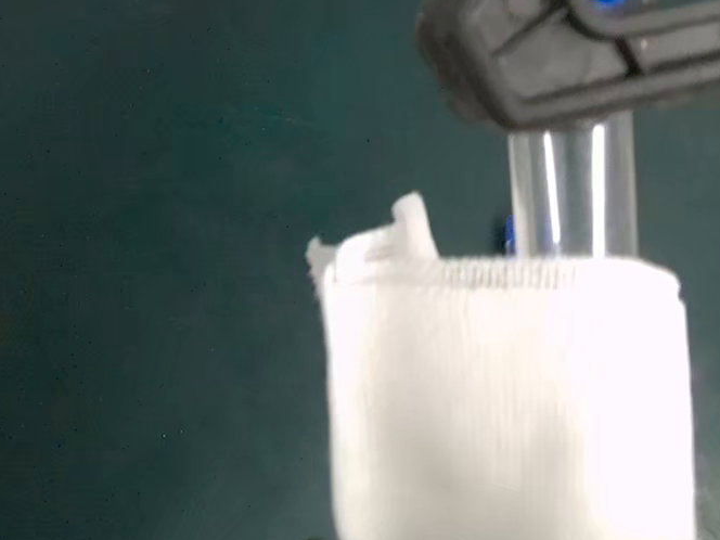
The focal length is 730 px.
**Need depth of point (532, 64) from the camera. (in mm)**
I'd estimate 76mm.

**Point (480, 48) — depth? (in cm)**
Its depth is about 7.4cm.

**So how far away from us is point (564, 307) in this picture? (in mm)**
Approximately 82mm.

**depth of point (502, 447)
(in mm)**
Maybe 86mm.

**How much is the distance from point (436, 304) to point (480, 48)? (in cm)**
About 2.8cm apart.

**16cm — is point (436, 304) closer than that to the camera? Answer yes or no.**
Yes

